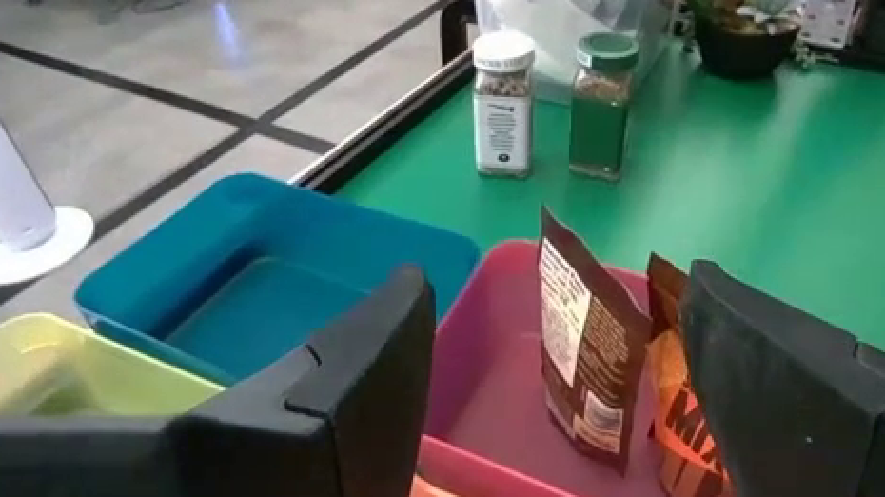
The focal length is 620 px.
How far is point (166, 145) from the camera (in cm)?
205.0
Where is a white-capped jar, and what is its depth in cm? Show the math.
Location: (503, 48)
Edge pixels: (503, 31), (503, 174)
Span in the image = 174 - 31 = 143 px
Real span ≈ 11.2 cm
Depth = focal length · real span / span in the image = 620 · 11.2 / 143 = 48.6 cm
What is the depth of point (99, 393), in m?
0.316
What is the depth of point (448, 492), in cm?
24.9
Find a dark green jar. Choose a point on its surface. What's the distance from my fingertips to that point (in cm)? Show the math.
Where the fingertips would meet: at (556, 296), depth ≈ 11.0 cm
Dark green jar: at (609, 50), depth ≈ 44.1 cm
Ahead = object depth - fingertip depth = 44.1 - 11.0 = 33.1 cm
Right of the fingertips ≈ 6.9 cm
Down from the fingertips ≈ -11.8 cm
Total distance = √(ahead² + right² + down²) = √(33.1² + 6.9² + (-11.8)²) = 35.8 cm
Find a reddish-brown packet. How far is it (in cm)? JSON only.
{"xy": [596, 324], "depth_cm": 25.2}
